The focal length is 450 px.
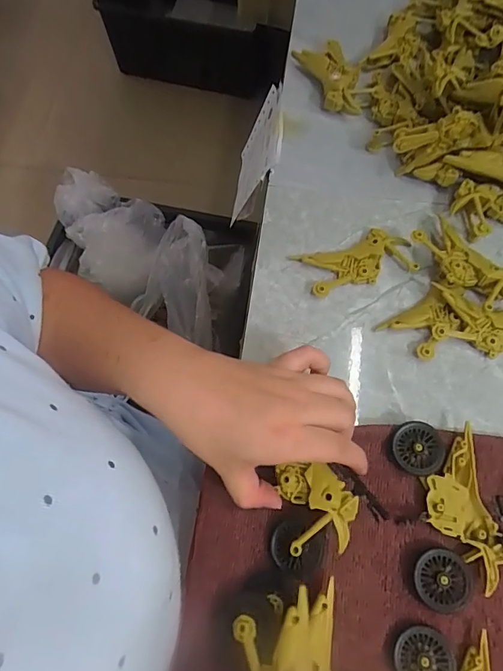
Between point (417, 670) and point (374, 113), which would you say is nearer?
point (417, 670)

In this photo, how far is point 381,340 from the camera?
37.5 centimetres

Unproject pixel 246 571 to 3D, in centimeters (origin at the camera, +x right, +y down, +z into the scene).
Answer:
(-0.3, 15.8, 30.2)

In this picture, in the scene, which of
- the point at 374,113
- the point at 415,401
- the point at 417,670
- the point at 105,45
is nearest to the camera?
the point at 417,670

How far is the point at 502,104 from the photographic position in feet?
1.172

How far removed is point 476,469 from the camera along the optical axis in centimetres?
32.6

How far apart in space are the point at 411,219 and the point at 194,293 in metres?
0.463

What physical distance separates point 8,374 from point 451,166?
15.46 inches

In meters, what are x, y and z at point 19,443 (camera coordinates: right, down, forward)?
(-0.111, 0.052, 0.217)

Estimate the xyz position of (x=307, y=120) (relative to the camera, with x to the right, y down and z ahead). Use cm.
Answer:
(5.9, -22.5, 47.2)

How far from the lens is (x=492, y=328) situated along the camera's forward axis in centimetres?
36.4

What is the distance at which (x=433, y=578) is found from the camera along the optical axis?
11.60 inches

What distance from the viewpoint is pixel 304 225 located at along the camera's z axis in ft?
1.370

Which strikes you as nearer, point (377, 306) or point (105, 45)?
point (377, 306)

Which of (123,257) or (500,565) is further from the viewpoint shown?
(123,257)

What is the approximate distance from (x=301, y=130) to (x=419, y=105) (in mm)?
116

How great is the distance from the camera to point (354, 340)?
375 millimetres

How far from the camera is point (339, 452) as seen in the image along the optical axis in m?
0.279

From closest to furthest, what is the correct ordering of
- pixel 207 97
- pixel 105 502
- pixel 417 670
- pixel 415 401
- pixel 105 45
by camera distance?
pixel 105 502 < pixel 417 670 < pixel 415 401 < pixel 207 97 < pixel 105 45

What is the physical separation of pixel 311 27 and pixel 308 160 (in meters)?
0.341

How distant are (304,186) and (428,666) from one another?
386 millimetres

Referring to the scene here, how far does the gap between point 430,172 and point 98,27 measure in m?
2.282

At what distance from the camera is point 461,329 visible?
36.9cm
